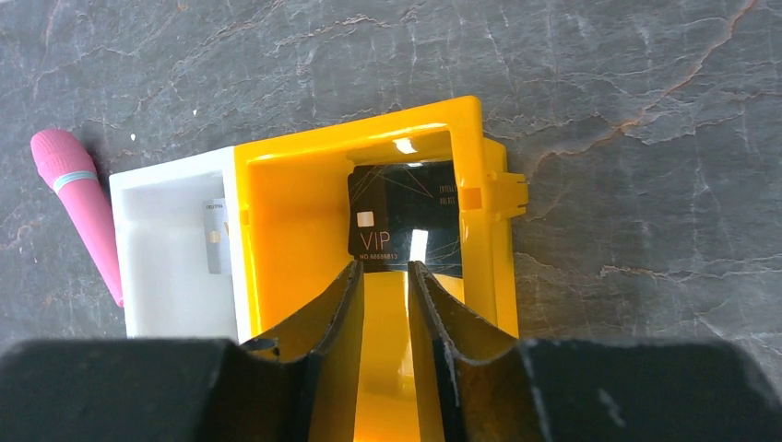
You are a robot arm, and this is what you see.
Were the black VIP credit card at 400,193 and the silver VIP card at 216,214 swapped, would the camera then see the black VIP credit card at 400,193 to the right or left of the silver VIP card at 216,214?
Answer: left
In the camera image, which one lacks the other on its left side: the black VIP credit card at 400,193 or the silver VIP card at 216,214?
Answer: the silver VIP card
